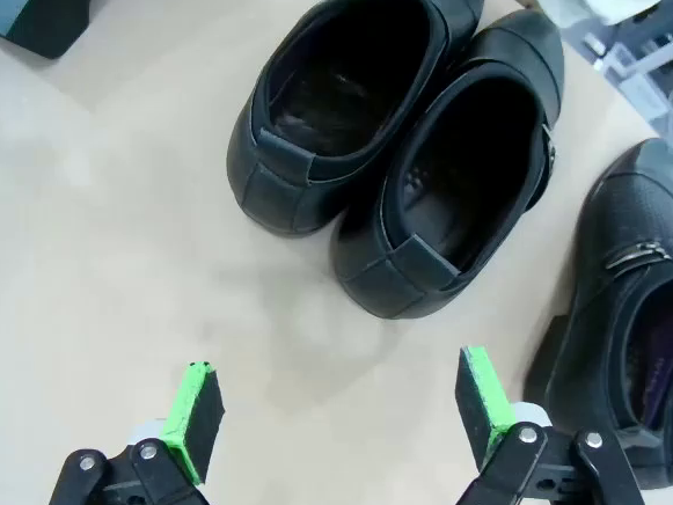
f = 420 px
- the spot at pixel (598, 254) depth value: 10 in
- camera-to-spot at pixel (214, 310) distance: 9 in
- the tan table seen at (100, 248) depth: 9 in
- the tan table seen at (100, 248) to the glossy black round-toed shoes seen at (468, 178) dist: 9 in
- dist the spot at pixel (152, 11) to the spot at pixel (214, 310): 9 in
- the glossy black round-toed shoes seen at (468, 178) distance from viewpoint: 9 in
